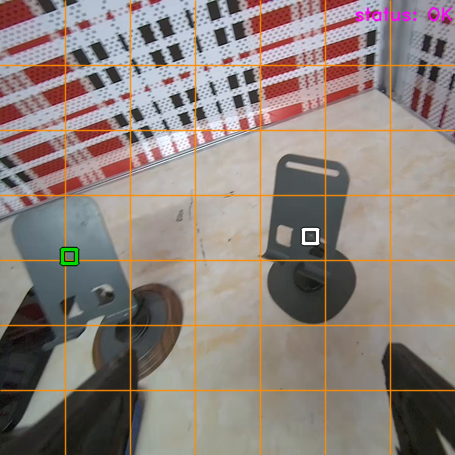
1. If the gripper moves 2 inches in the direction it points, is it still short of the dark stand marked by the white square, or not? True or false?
True.
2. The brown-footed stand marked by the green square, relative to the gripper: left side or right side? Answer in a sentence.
In this image, the brown-footed stand marked by the green square sits on the gripper's left.
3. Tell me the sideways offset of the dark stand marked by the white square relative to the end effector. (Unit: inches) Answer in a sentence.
Taken left-right from the claw, the dark stand marked by the white square is located 1.6 inches right.
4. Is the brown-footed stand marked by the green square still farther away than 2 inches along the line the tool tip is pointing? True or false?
True.
